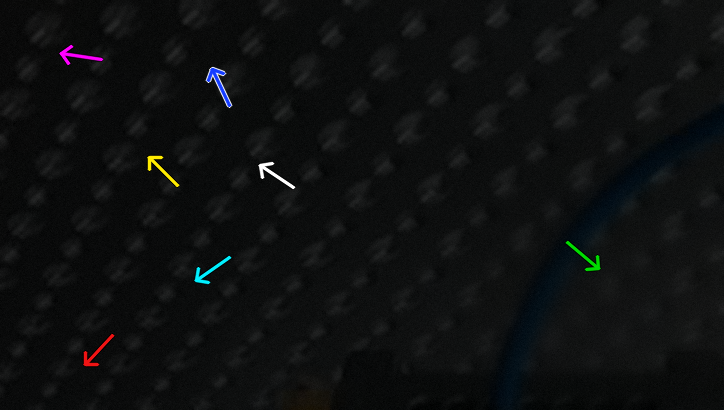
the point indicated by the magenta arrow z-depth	31 cm
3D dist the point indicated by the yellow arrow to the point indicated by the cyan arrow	5 cm
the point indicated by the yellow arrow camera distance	32 cm
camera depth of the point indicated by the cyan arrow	35 cm
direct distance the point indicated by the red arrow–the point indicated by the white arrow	11 cm
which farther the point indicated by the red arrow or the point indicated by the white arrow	The point indicated by the red arrow
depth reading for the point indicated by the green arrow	32 cm
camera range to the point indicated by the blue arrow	30 cm
